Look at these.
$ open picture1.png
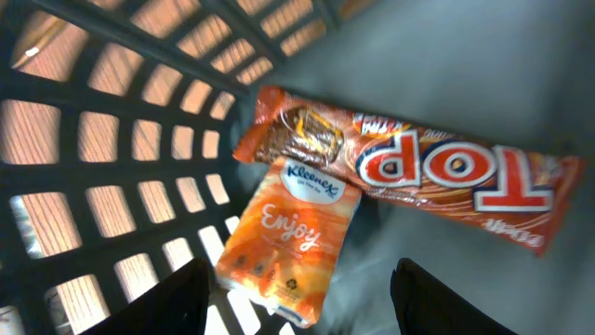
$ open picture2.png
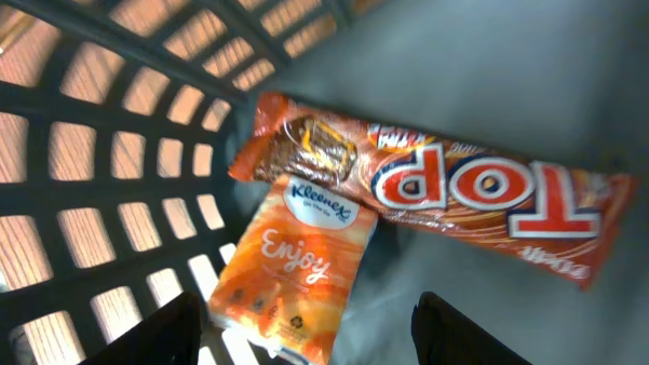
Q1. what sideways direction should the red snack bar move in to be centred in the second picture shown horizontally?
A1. left

